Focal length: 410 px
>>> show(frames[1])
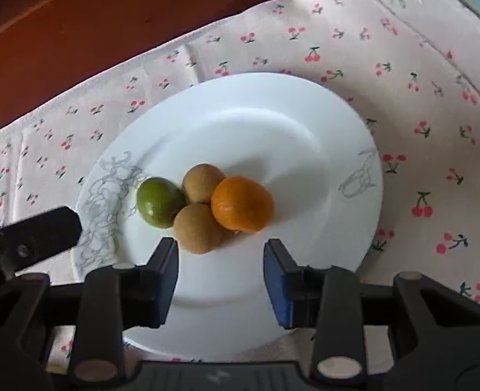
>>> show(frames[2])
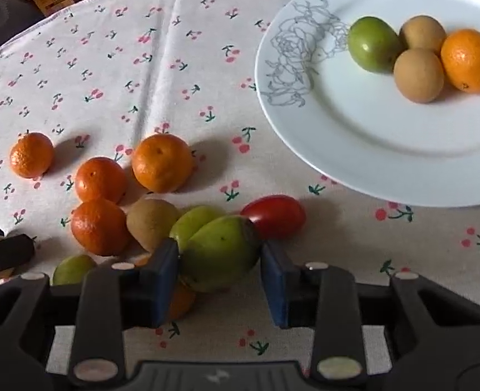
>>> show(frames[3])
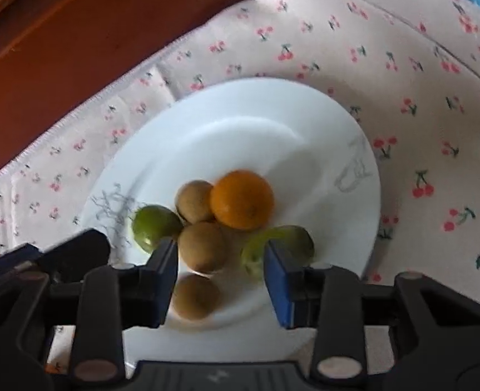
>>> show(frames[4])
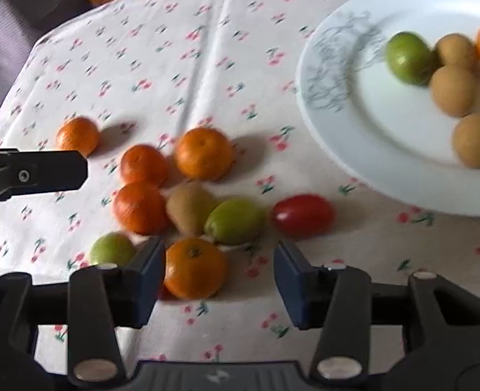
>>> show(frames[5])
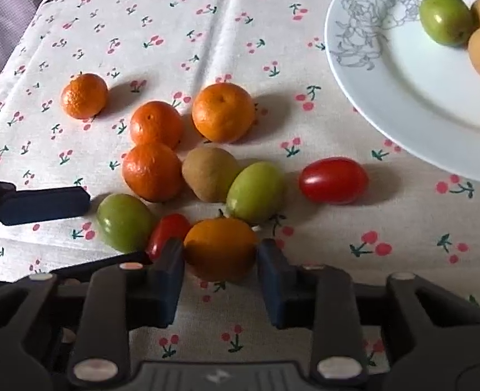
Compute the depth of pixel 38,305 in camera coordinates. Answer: Approximately 3.0 inches
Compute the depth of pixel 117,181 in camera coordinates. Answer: Approximately 9.2 inches
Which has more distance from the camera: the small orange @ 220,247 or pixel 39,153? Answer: Pixel 39,153
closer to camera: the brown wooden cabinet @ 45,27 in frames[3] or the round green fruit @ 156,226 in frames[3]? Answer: The round green fruit
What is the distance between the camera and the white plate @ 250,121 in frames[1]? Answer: Approximately 11.4 inches
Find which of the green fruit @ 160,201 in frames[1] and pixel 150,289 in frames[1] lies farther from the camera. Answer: The green fruit @ 160,201 in frames[1]
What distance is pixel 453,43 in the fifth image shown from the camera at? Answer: Approximately 7.5 inches
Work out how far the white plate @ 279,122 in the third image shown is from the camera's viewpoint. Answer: Approximately 10.5 inches
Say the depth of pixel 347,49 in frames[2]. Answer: Approximately 9.3 inches
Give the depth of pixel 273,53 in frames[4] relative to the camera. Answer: Approximately 11.4 inches
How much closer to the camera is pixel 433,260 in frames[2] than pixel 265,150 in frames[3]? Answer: 4.0 inches
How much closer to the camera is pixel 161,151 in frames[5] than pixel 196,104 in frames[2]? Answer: 2.2 inches
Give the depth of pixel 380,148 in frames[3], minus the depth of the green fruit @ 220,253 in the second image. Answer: 3.7 inches
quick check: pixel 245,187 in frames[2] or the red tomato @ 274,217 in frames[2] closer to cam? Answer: The red tomato @ 274,217 in frames[2]
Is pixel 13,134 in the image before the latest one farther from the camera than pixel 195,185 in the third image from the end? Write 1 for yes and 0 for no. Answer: 1
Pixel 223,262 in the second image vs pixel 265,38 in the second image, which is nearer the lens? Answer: Pixel 223,262 in the second image
